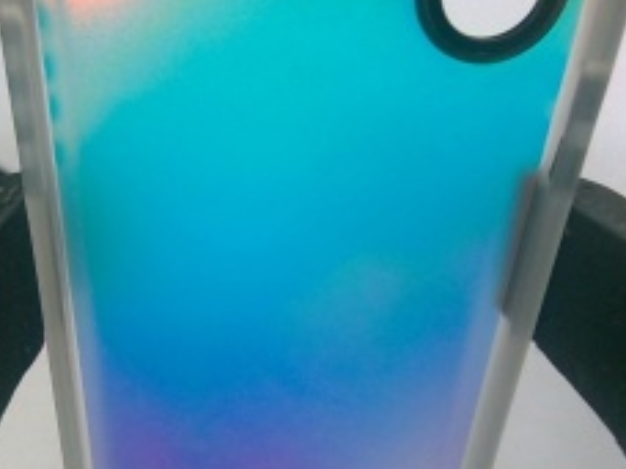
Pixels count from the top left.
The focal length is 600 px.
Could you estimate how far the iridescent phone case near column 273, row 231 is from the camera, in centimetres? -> around 7.3 cm
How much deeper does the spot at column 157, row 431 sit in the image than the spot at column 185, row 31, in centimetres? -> around 2.5 cm
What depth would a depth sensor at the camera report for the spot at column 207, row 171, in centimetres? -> around 6.8 cm
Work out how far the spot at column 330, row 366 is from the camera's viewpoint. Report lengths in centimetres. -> around 8.3 cm
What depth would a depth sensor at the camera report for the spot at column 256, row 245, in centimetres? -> around 7.4 cm
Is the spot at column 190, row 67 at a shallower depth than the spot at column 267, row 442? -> yep
